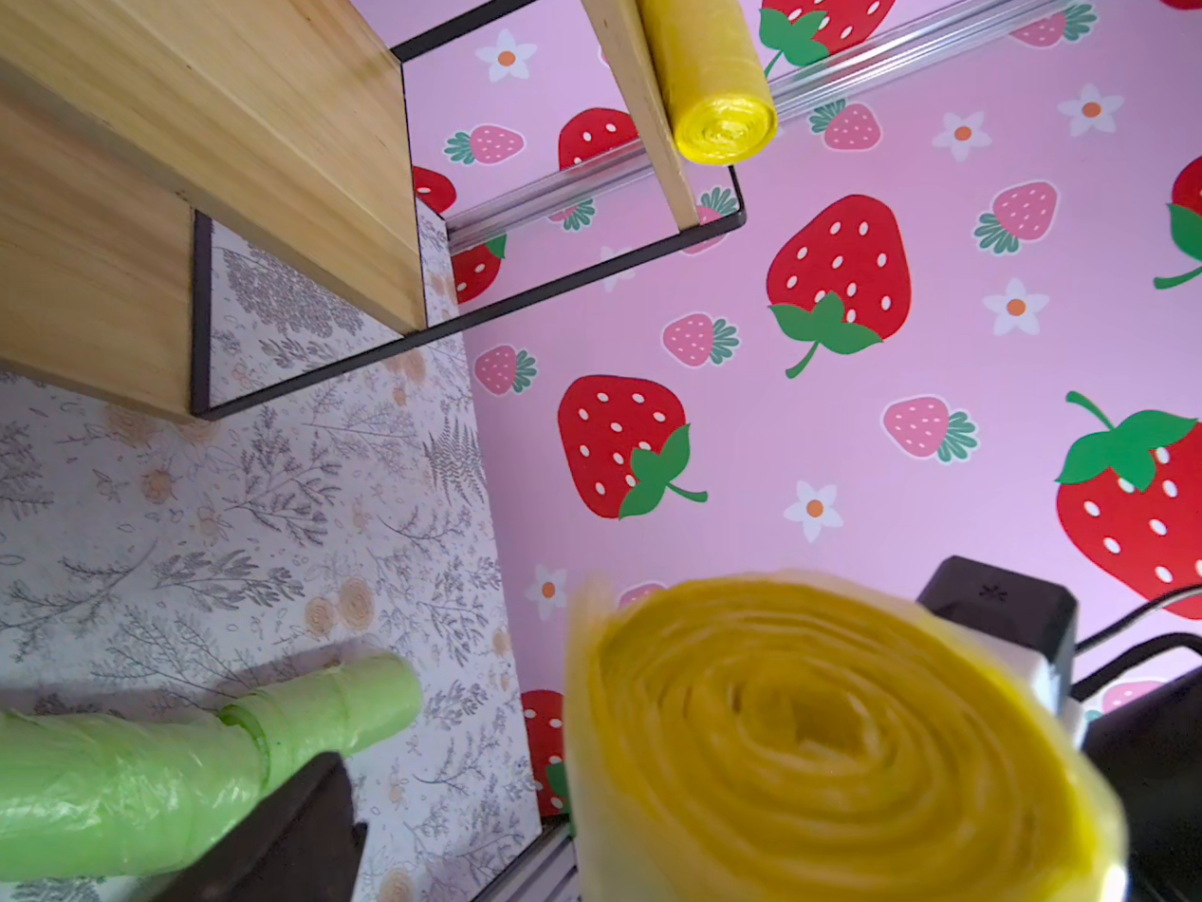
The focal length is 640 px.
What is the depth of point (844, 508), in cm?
68.6
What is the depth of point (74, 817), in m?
0.255
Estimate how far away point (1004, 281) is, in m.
0.680
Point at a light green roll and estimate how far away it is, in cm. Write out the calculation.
Pixel: (345, 706)
Opposite edges: (308, 674), (343, 752)
Size in the image = sqrt((343 - 308)^2 + (752 - 674)^2) = 85 px
Real size ≈ 5.0 cm
Depth = focal length * real size / size in the image = 640 * 5.0 / 85 = 37.6 cm
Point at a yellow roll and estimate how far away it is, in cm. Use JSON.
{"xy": [711, 81], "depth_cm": 28.4}
